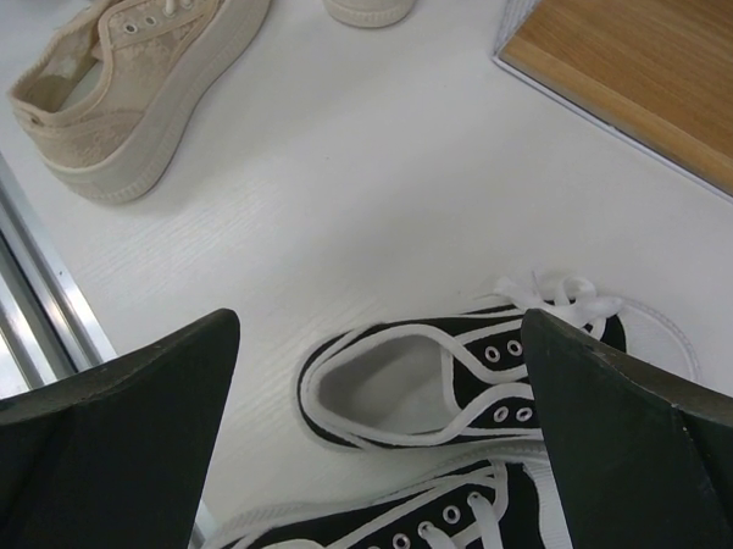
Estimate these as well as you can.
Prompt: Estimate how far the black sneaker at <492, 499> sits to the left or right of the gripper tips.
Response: Right by 0.057 m.

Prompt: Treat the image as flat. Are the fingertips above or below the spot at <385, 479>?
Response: Above.

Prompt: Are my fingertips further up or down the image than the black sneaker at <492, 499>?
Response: Up.

